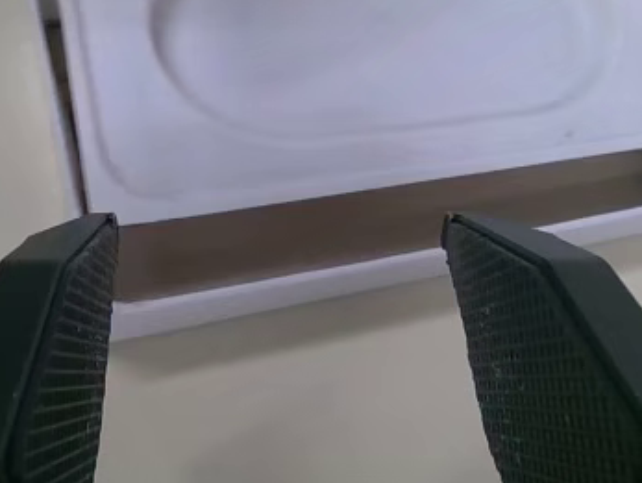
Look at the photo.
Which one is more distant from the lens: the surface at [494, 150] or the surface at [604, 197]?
the surface at [604, 197]
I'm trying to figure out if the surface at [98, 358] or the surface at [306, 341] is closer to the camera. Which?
the surface at [98, 358]
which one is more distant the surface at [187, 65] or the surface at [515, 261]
the surface at [187, 65]
